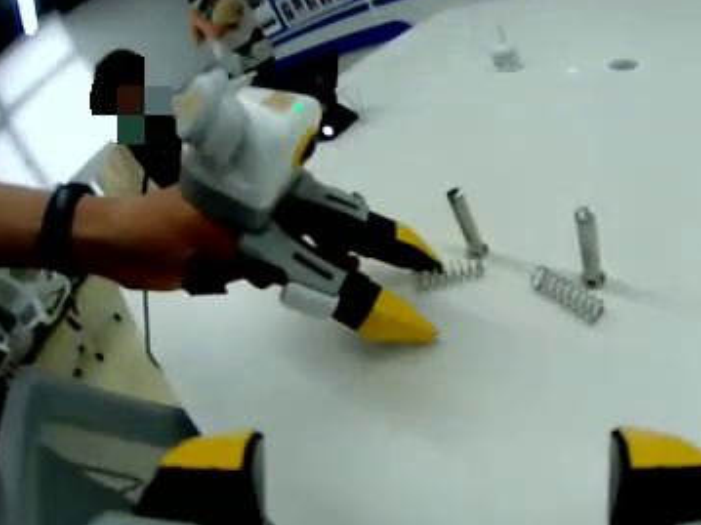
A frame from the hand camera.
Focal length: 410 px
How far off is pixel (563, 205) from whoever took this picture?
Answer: 28.5 cm
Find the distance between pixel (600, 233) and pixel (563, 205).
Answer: 4.5 cm
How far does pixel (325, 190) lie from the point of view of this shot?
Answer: 28.8 cm
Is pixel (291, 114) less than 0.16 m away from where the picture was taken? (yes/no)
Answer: no
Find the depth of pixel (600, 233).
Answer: 24.8 cm
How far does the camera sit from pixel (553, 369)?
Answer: 20.3 cm
